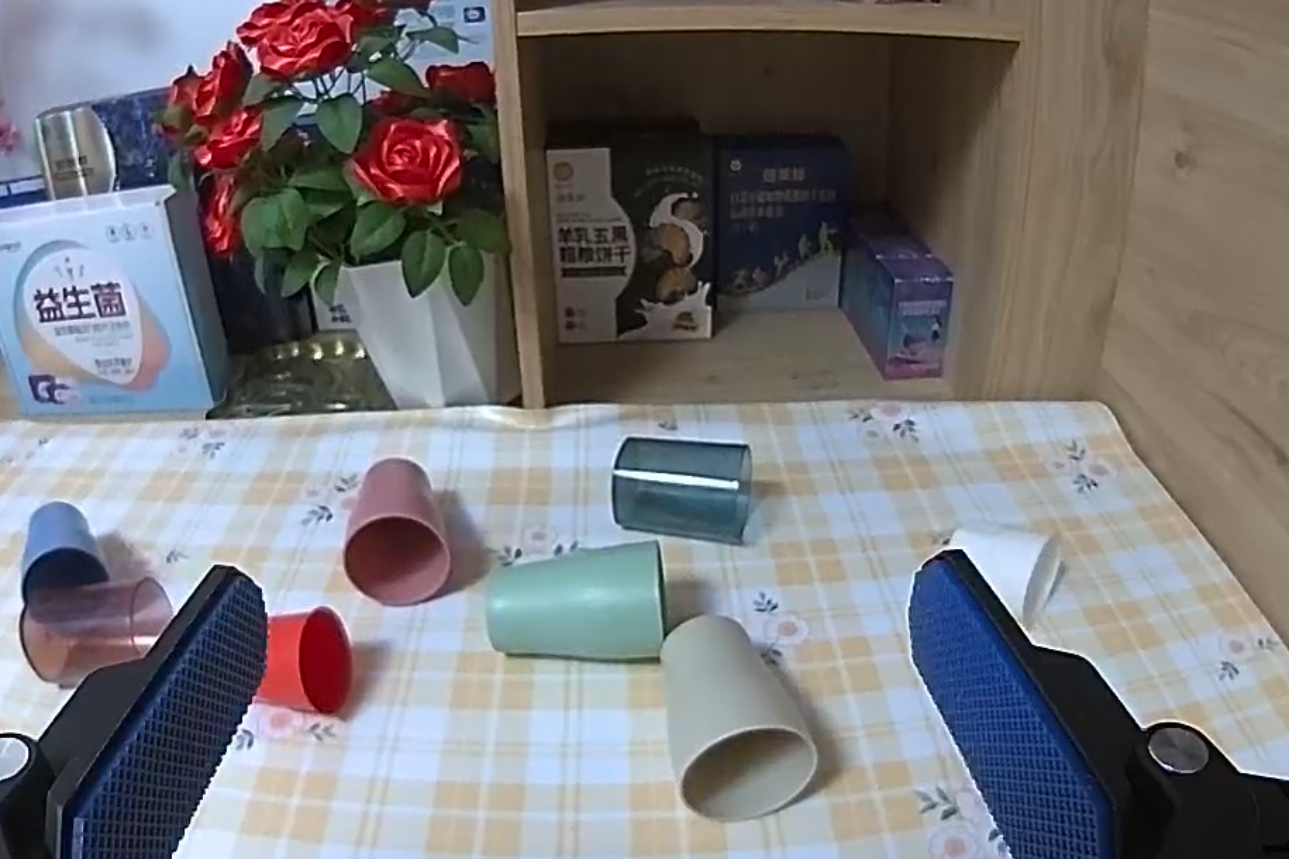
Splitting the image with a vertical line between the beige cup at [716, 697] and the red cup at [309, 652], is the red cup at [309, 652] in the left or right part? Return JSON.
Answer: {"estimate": "left"}
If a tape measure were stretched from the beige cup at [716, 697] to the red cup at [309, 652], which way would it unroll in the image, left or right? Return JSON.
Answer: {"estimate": "left"}
